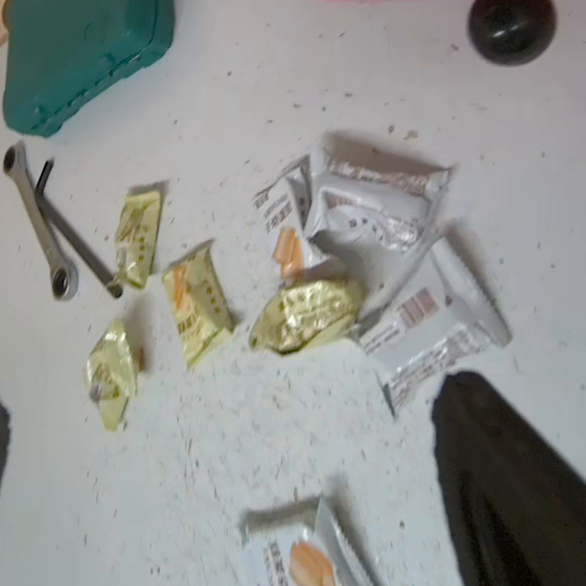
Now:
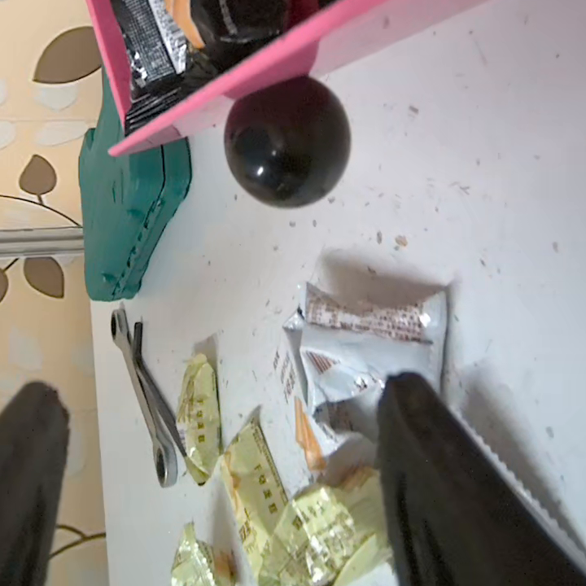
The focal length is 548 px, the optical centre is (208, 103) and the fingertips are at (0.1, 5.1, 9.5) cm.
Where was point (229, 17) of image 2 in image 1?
out of view
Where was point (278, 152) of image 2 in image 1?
[518, 28]
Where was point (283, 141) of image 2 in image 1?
[525, 22]
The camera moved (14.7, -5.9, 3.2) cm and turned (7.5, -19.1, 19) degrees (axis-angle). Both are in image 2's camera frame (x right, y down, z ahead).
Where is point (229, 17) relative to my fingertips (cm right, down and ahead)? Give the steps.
Same point in image 1: out of view, so can't triangulate
Estimated depth ≈ 12.7 cm
Right of the camera = (x - centre x) * depth / focal length = (229 - 208) * 12.7 / 548 = 0.5 cm
Down from the camera = (y - centre y) * depth / focal length = (17 - 103) * 12.7 / 548 = -2.0 cm
From the fingertips = (right, down, depth) - fingertips = (0.5, -2.0, 12.7) - (0.1, 5.1, 9.5) = (0.4, -7.1, 3.2) cm
Between the fingers? no
